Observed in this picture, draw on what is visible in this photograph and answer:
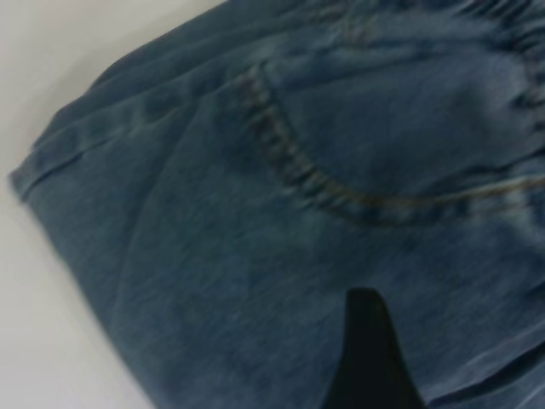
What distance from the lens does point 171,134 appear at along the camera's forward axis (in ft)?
0.784

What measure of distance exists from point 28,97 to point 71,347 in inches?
4.91

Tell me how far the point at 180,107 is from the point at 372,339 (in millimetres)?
169

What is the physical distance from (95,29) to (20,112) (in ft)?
0.178

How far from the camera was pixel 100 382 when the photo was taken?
10.39 inches

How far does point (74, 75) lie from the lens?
255 millimetres

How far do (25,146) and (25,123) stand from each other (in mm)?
11

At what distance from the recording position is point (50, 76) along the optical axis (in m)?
0.256

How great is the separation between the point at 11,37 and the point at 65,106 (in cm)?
4.4

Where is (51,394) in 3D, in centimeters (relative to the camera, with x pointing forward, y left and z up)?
(26.2, 11.2, -9.2)

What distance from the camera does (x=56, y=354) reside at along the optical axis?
26.1 centimetres

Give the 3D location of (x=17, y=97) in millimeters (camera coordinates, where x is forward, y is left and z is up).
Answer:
(256, 127, 55)

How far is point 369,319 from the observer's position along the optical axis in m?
0.108

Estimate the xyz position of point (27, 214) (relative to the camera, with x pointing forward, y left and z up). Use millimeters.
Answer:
(258, 123, -2)

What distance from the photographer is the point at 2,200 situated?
0.257m

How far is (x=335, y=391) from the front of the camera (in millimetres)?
84

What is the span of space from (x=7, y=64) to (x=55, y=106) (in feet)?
0.105

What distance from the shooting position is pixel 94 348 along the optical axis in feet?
0.862
